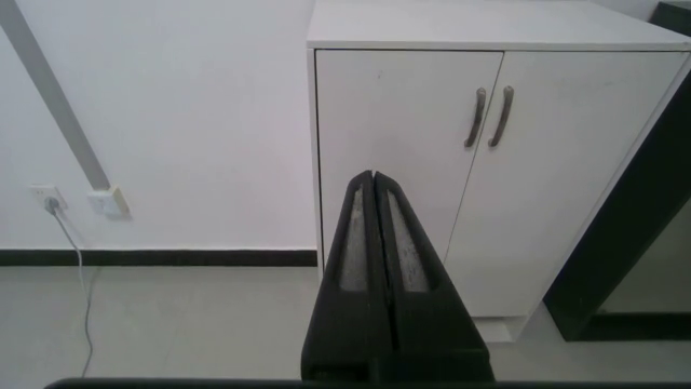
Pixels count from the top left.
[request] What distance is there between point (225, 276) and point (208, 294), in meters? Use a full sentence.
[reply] Point (208, 294) lies at a distance from point (225, 276) of about 0.061 meters.
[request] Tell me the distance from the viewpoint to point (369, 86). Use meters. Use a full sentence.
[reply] The camera sees point (369, 86) at a depth of 0.410 meters.
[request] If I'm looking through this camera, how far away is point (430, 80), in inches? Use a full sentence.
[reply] The range from the camera to point (430, 80) is 16.1 inches.
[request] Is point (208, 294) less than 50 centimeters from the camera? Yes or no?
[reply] no
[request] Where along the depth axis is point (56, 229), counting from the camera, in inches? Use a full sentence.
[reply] From the lens, point (56, 229) is about 34.5 inches away.
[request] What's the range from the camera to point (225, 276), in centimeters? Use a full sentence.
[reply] The depth of point (225, 276) is 94.0 centimeters.
